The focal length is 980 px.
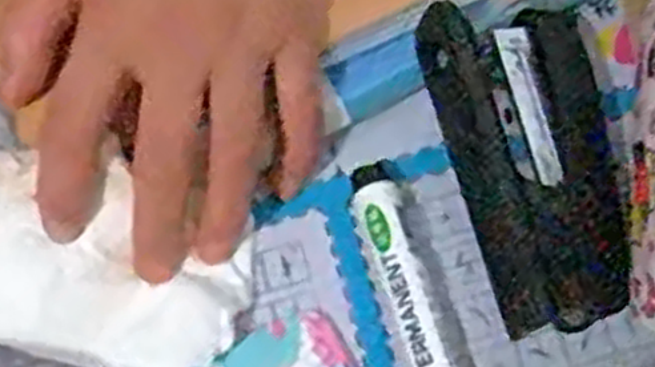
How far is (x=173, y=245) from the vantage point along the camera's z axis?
1.148ft

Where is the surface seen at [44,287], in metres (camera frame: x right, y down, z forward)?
(-0.096, 0.036, 0.348)

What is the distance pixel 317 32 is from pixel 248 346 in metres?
0.11

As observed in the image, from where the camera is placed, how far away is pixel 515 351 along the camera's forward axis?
1.069ft

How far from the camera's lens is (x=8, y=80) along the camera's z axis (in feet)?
1.18

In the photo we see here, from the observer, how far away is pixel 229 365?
34.2cm

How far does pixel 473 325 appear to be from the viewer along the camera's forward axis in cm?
33.1

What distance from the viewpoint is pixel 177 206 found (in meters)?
0.35

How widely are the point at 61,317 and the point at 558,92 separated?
187 millimetres

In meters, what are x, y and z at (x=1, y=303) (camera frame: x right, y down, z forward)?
(-0.110, 0.041, 0.348)

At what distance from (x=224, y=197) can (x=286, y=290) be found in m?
0.04

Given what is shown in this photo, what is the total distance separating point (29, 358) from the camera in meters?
0.35

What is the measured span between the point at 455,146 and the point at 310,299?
7.4cm

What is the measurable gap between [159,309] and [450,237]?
103 millimetres

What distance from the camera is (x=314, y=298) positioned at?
0.35 m

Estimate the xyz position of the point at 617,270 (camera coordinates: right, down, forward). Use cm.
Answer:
(9.4, 2.8, 31.0)

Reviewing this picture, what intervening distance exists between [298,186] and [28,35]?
4.22 inches

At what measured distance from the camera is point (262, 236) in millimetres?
357
